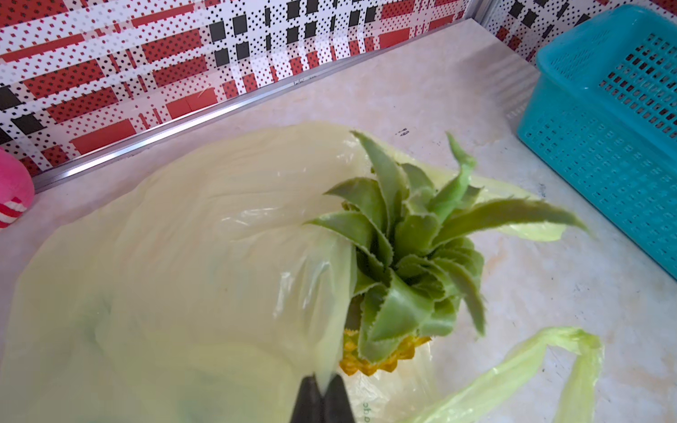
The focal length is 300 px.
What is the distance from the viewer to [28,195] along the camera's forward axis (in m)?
0.270

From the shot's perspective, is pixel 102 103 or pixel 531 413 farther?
pixel 102 103

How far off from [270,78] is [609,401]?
21.03 inches

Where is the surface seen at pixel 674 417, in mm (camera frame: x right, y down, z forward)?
(318, 184, 304)

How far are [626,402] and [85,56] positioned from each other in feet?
2.046

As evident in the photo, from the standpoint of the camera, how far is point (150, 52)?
0.341m

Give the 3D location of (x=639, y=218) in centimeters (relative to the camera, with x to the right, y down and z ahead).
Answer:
(34.5, 0.8, 37.3)

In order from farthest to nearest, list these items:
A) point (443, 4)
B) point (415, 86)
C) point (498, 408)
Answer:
1. point (443, 4)
2. point (415, 86)
3. point (498, 408)

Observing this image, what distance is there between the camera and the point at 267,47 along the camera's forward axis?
17.23 inches

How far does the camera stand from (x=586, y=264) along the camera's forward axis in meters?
0.373

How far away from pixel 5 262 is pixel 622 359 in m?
0.616

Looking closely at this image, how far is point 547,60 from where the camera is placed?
0.377 metres

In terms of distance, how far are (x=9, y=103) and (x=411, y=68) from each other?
507 mm

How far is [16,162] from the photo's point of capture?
0.251 meters

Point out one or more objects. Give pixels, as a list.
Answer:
- plastic bag [185, 257]

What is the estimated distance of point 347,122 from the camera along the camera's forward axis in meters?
0.425

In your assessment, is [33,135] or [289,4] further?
[289,4]

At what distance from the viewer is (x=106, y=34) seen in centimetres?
30.1
